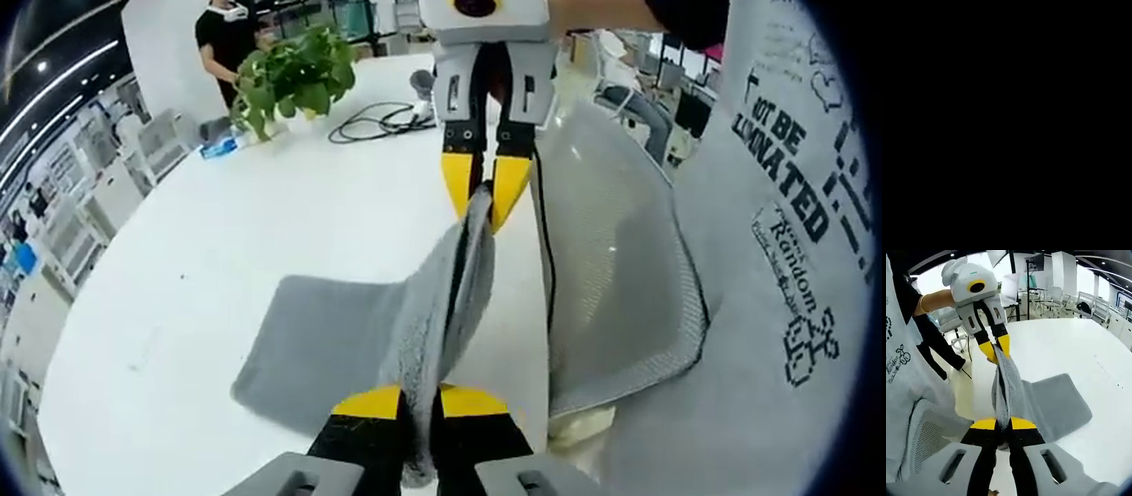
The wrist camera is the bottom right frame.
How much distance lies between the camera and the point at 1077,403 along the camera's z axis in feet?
0.94

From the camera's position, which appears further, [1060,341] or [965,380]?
[965,380]

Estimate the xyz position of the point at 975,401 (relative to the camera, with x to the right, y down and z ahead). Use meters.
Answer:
(-0.105, 0.091, 0.324)

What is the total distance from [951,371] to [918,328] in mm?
897

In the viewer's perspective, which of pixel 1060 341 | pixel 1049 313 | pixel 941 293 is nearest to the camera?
pixel 941 293

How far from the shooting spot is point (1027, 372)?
1.273 feet

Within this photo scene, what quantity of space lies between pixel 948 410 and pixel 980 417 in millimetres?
94

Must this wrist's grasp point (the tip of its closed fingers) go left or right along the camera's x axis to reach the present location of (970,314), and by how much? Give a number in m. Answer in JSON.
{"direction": "left", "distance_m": 0.068}

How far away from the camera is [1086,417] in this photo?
0.25 metres

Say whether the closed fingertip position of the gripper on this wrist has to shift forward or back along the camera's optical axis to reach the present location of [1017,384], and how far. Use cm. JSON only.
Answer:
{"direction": "forward", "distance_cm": 1.9}

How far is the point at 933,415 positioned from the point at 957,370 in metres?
1.40

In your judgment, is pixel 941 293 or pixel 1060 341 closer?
pixel 941 293

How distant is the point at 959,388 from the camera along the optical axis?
1291 millimetres

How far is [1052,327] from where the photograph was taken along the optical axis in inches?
25.09

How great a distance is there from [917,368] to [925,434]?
0.14 meters

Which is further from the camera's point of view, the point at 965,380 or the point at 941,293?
the point at 965,380

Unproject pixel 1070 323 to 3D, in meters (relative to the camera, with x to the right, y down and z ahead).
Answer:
(0.485, -0.372, 0.682)

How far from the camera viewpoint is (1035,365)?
409mm

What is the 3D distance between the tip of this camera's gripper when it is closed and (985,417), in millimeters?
188

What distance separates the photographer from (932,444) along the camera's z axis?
0.485 ft

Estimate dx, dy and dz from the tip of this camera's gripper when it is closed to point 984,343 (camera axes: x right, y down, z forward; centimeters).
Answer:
(-4.3, -10.2, 4.7)

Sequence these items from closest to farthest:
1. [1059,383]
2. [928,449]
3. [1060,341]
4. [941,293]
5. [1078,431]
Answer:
[928,449], [941,293], [1078,431], [1059,383], [1060,341]

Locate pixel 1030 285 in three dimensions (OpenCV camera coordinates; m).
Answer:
(0.411, -1.484, 1.380)

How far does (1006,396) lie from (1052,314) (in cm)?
362.0

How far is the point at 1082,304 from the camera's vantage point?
1702mm

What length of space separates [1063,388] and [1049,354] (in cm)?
18.2

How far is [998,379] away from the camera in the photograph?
0.14m
